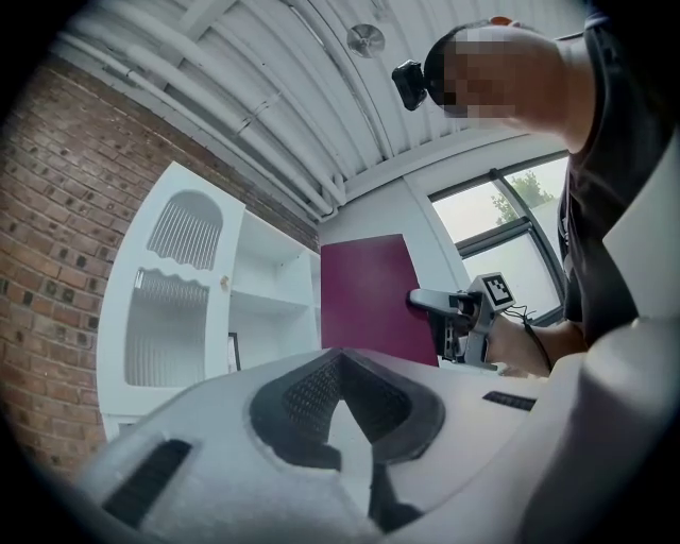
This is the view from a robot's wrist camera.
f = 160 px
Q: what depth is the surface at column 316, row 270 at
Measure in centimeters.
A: 108.7 centimetres
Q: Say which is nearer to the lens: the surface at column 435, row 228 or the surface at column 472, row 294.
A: The surface at column 472, row 294
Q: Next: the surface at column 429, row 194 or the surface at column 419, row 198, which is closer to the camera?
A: The surface at column 419, row 198
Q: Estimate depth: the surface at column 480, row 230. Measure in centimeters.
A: 120.5 centimetres
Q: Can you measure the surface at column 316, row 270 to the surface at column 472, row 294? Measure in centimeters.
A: 95.7 centimetres
